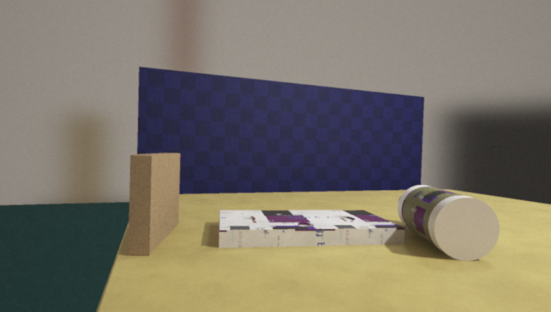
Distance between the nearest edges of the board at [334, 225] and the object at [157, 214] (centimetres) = 5.6
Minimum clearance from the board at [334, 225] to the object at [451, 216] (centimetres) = 1.3
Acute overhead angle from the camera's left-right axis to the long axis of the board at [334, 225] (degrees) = 10
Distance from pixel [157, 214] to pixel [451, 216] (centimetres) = 30.5
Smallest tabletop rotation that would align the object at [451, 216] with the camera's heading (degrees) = 3
